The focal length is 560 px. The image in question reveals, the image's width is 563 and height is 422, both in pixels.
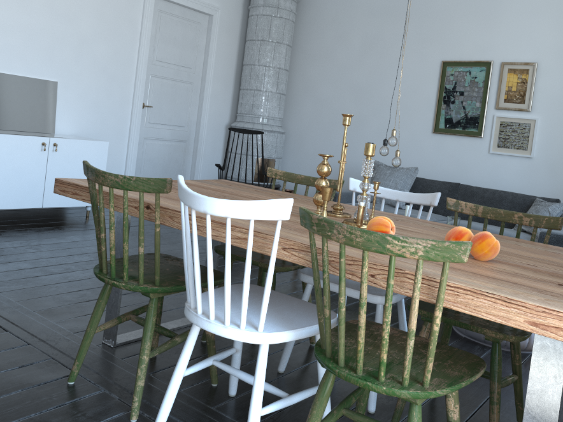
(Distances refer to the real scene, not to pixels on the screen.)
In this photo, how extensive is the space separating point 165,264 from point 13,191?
9.79ft

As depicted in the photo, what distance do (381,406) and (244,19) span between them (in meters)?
5.99

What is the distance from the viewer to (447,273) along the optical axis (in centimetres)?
129

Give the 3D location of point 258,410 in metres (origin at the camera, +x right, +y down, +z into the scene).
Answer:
(-0.06, 0.57, 1.68)

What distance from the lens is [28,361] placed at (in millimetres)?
2300

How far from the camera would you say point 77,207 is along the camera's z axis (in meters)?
5.77

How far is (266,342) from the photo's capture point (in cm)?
166

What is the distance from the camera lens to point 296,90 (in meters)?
7.32

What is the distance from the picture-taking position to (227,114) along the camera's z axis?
7285mm

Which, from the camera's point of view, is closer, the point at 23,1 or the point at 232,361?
the point at 232,361

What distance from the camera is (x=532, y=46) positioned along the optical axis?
5.55 metres

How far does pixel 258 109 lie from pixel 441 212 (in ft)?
8.59

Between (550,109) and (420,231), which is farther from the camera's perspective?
(550,109)

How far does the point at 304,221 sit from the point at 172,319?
1.66m

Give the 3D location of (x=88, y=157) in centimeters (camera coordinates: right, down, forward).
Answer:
(-177, -49, 514)

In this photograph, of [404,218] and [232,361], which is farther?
[404,218]

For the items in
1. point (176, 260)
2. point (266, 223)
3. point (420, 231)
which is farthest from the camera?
point (176, 260)

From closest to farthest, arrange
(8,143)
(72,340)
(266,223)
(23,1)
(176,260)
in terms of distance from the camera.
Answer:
1. (266,223)
2. (176,260)
3. (72,340)
4. (8,143)
5. (23,1)

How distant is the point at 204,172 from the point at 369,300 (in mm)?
5201

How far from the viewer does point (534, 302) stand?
1234mm

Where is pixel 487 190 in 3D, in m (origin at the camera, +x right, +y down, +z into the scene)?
(2.05, -0.20, 5.56)

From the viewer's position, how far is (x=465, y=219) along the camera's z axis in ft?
18.5

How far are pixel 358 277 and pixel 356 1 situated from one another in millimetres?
5974
